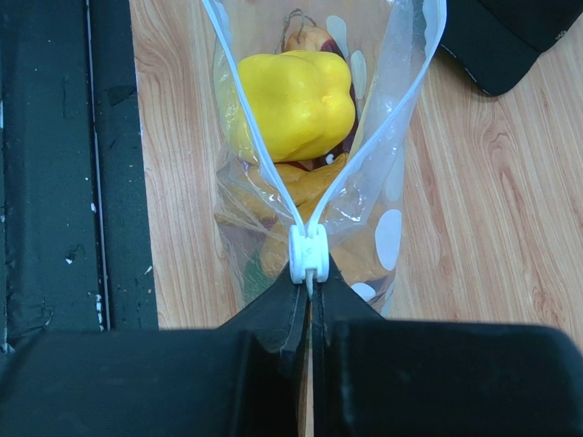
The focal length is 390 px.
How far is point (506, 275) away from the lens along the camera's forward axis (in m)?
0.383

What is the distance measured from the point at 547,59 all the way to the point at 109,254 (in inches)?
20.83

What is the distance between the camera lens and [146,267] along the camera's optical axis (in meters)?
0.326

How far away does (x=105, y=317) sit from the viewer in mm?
309

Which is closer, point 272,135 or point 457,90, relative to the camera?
point 272,135

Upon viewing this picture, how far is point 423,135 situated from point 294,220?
32.6cm

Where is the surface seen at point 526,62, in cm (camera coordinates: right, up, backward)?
(27.0, 18.0, -43.4)

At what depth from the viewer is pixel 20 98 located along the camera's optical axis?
328 mm

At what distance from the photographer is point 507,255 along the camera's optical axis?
388 mm

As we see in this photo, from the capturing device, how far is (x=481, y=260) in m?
0.381

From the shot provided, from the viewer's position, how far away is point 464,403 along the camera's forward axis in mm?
30

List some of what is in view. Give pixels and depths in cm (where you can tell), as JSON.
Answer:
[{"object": "zip-top bag", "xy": [382, 182]}, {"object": "yellow pepper", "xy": [296, 101], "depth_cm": 21.1}]

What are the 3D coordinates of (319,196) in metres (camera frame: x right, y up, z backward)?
(0.017, 0.013, -0.233)

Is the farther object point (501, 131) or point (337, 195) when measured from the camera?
point (501, 131)

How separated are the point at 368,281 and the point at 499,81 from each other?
355 mm

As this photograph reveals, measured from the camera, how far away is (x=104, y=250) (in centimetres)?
32.2

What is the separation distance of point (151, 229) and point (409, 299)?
236 mm

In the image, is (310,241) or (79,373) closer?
(79,373)
